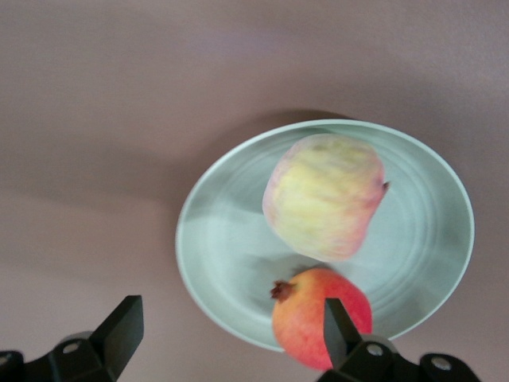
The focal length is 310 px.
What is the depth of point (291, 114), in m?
0.216
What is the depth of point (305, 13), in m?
0.188
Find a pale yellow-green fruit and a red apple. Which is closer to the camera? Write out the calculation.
Pale yellow-green fruit: pixel (324, 197), depth ≈ 17.2 cm
Red apple: pixel (317, 321), depth ≈ 22.5 cm
Comparison: 17.2 < 22.5
Answer: pale yellow-green fruit
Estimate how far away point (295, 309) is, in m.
0.232
